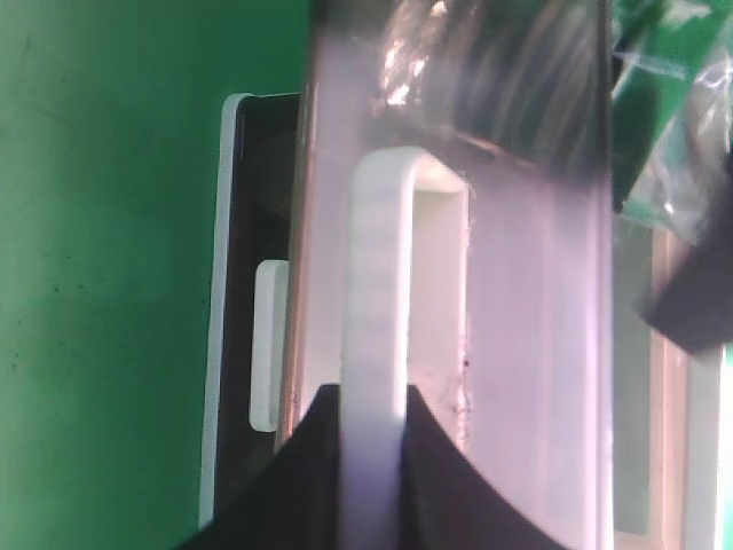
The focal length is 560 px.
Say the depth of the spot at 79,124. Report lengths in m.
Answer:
Approximately 0.289 meters.
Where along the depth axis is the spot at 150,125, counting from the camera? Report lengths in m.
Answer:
Approximately 0.331 meters.
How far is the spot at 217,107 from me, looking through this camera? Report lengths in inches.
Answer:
Approximately 15.1 inches.
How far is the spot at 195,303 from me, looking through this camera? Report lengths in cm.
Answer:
Approximately 36.5 centimeters.
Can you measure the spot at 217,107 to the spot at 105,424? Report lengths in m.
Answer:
Approximately 0.211 meters.
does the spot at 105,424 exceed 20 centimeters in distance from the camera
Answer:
Yes.
